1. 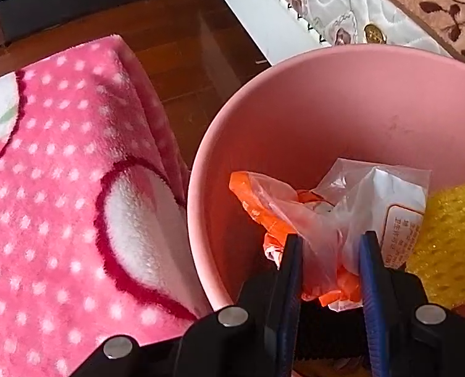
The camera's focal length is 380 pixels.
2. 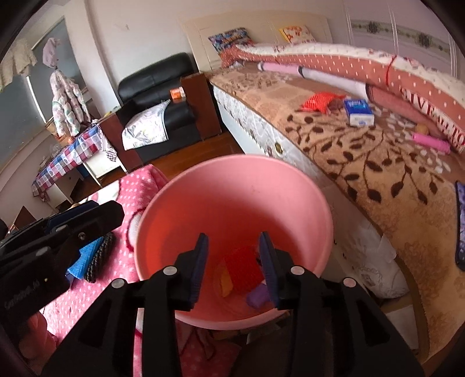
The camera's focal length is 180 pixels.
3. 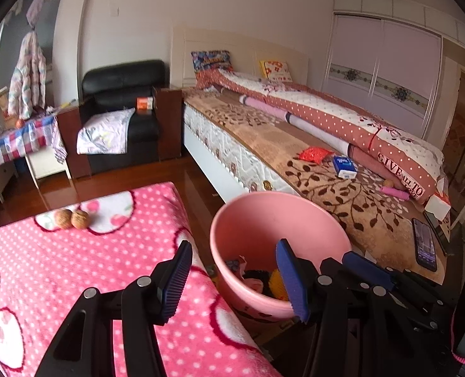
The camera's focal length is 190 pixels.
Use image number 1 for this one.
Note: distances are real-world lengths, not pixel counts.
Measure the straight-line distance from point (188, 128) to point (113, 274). 75.4 cm.
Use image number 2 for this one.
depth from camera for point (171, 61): 133.0 cm.
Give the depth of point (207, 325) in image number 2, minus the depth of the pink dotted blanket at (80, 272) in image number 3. -9.2 cm.
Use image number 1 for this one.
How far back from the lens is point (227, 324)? 8.2 cm.
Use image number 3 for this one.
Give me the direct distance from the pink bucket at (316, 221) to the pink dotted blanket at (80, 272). 41.4 cm.
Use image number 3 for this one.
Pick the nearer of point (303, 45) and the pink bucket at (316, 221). The pink bucket at (316, 221).
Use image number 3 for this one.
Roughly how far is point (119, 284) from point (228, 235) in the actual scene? 19.2 cm.
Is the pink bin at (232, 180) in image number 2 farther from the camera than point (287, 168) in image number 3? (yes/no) No.
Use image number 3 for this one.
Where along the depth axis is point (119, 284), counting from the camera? 20.6 cm.
